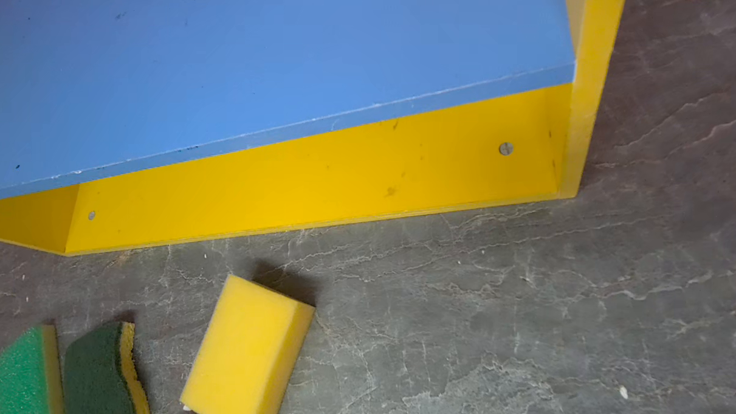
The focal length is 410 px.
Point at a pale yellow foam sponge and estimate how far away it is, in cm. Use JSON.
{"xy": [241, 372], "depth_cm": 30.2}
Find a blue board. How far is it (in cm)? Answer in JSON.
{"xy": [298, 2], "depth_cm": 21.9}
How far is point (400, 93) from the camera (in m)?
0.180
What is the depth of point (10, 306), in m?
0.467
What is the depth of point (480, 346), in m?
0.276
